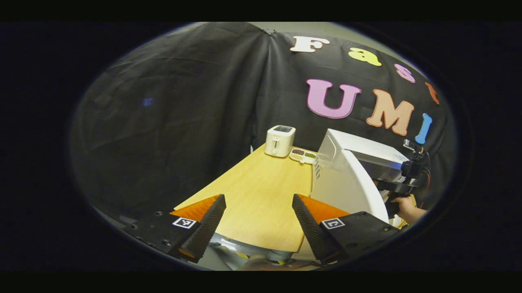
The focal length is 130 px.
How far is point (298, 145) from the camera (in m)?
0.825
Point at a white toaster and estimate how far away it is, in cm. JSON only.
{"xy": [279, 141], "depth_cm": 60.4}
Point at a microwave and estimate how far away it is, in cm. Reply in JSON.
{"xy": [367, 152], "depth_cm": 27.3}
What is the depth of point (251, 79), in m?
0.665
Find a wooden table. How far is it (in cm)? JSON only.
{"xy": [261, 191], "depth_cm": 40.1}
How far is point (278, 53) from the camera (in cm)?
60.8
